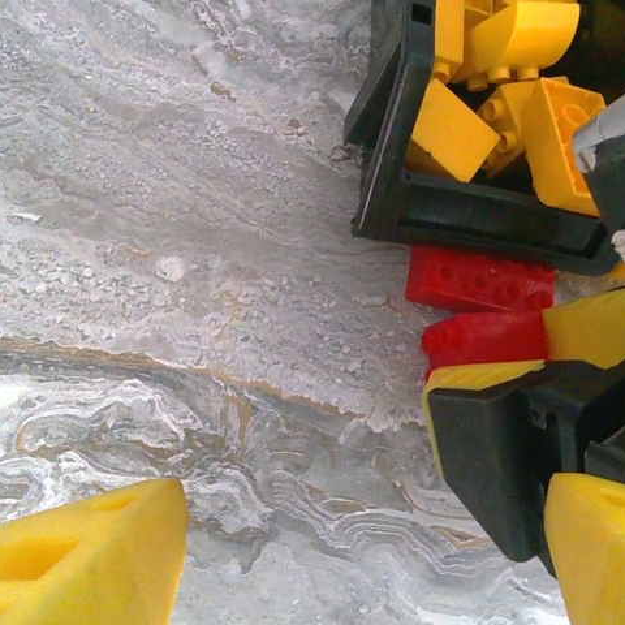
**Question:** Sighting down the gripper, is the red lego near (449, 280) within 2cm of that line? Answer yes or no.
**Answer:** No

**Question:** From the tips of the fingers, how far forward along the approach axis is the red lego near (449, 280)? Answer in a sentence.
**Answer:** In the pointing direction, the distance still to close between the jaws and the red lego near (449, 280) is 12.9cm.

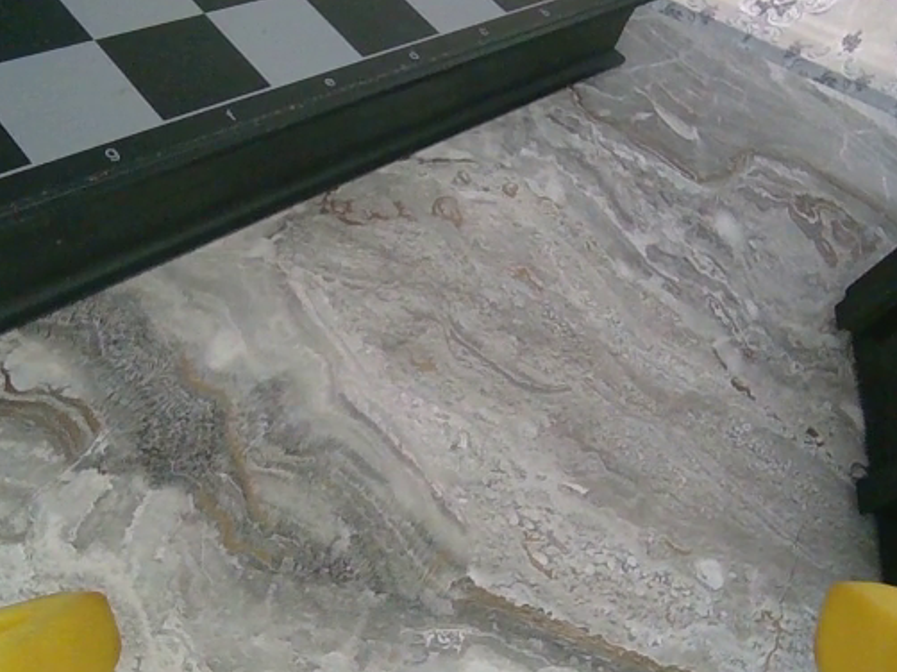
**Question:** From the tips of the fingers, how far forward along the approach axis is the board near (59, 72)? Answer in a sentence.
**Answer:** In the pointing direction, the distance still to close between the jaws and the board is 16.0cm.

